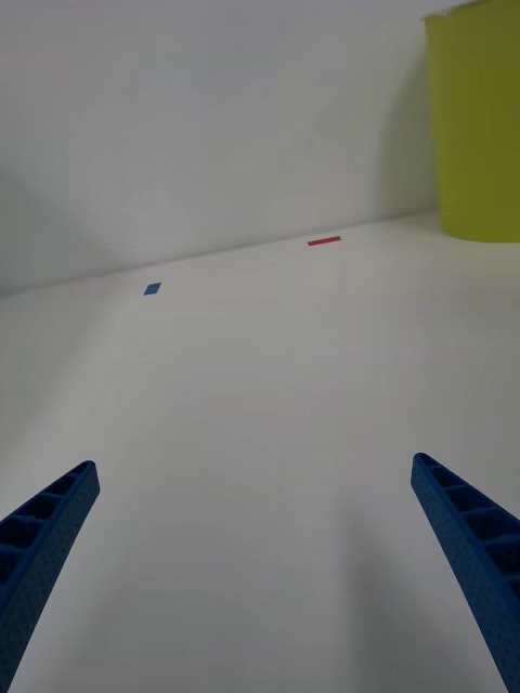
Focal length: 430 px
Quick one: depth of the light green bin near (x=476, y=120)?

Seen from the camera, the light green bin near (x=476, y=120) lies at a depth of 16.7 in.

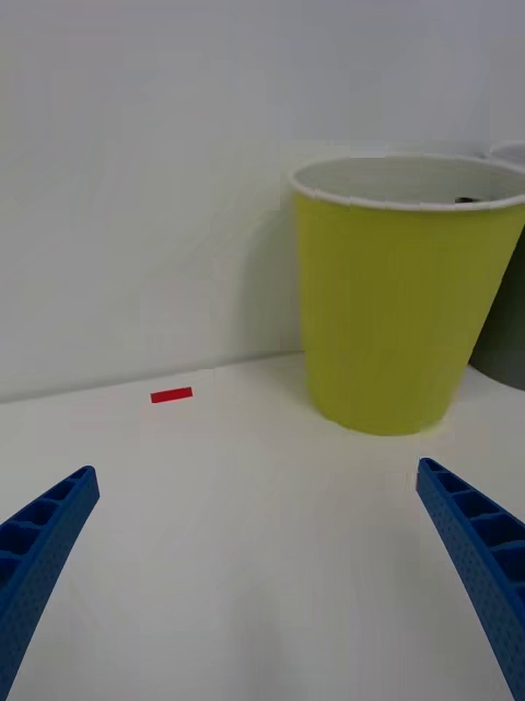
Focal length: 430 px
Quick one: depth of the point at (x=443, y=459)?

Seen from the camera, the point at (x=443, y=459) lies at a depth of 15.5 in.

